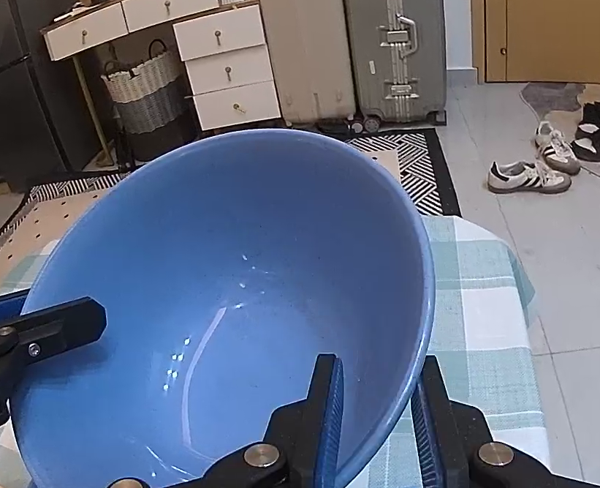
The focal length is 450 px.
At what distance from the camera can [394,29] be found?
5.455 feet

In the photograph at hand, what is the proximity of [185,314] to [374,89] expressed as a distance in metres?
1.821

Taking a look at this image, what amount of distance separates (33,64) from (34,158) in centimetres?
54.8

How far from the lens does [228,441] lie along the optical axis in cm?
17.7

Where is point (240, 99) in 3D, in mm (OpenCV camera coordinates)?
(-292, -665, 1990)

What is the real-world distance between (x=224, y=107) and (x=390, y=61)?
2.594ft

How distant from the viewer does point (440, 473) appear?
0.074 m

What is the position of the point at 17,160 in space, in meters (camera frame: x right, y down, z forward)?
(-1.684, -0.489, 2.216)

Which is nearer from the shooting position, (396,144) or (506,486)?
(506,486)

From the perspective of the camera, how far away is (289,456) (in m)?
0.081

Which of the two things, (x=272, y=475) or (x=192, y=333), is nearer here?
(x=272, y=475)

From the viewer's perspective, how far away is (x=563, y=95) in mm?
2050

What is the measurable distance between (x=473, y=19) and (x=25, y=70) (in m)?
2.373

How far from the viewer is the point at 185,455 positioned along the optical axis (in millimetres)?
173

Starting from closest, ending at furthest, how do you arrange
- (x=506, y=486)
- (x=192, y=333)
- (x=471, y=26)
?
(x=506, y=486)
(x=192, y=333)
(x=471, y=26)

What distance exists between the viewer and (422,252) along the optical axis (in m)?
0.130

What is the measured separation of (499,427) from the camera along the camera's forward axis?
0.326 m

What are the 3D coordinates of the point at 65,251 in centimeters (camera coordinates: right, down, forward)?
(-10.9, 0.2, 18.6)

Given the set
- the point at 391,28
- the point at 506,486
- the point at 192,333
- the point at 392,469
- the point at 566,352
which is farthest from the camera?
the point at 391,28

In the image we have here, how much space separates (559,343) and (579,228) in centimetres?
49.4

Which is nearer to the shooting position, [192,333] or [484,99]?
[192,333]

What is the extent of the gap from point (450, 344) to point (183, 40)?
186.8 cm

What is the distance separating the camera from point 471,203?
4.704 ft
